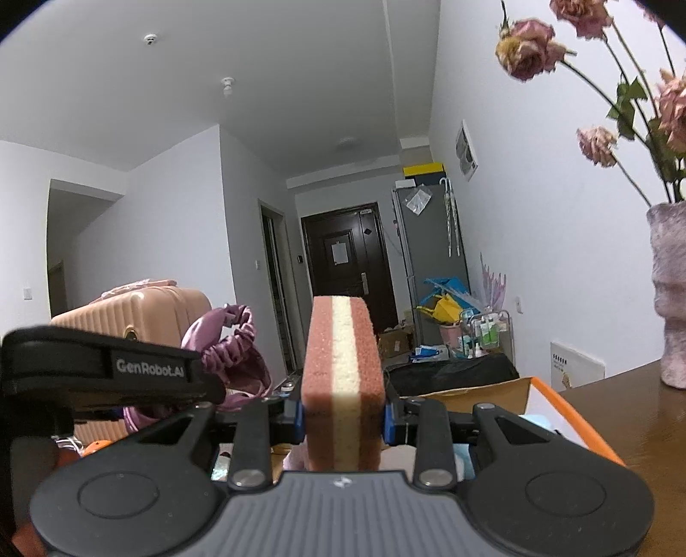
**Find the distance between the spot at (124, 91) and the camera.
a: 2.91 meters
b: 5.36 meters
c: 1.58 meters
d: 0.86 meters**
c: 1.58 meters

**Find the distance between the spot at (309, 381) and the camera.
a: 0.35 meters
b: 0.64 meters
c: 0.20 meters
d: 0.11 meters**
d: 0.11 meters

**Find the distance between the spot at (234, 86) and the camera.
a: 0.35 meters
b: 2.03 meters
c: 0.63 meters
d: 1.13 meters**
b: 2.03 meters

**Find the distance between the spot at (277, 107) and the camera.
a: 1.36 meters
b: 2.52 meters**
b: 2.52 meters

